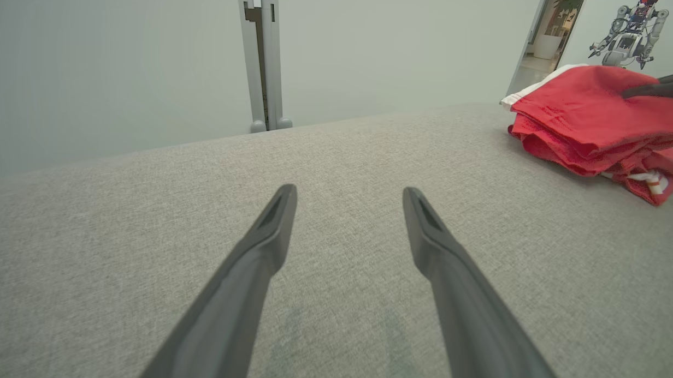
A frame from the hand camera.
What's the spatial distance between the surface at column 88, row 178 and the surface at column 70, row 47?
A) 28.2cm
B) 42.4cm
B

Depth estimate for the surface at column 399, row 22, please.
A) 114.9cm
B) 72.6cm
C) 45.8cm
B

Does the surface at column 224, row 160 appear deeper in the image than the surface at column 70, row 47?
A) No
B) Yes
A

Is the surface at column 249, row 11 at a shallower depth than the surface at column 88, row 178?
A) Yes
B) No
B

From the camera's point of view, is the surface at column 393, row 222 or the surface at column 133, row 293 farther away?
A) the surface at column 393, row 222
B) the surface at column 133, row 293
A

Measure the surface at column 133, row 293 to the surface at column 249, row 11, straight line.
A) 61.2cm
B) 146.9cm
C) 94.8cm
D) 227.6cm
A

